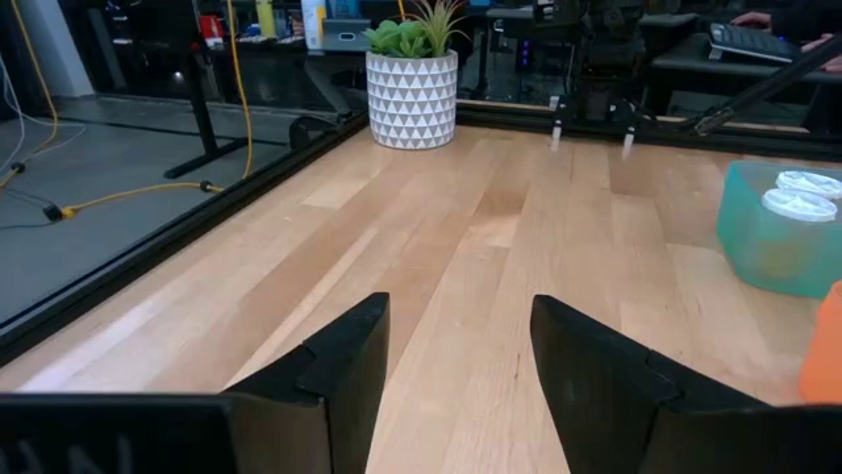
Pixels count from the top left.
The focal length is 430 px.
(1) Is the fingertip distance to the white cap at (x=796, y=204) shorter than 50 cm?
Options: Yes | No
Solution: Yes
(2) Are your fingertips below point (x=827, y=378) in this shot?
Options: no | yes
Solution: no
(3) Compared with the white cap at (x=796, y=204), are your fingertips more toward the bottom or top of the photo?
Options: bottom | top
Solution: bottom
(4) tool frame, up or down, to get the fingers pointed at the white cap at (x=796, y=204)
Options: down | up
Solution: down
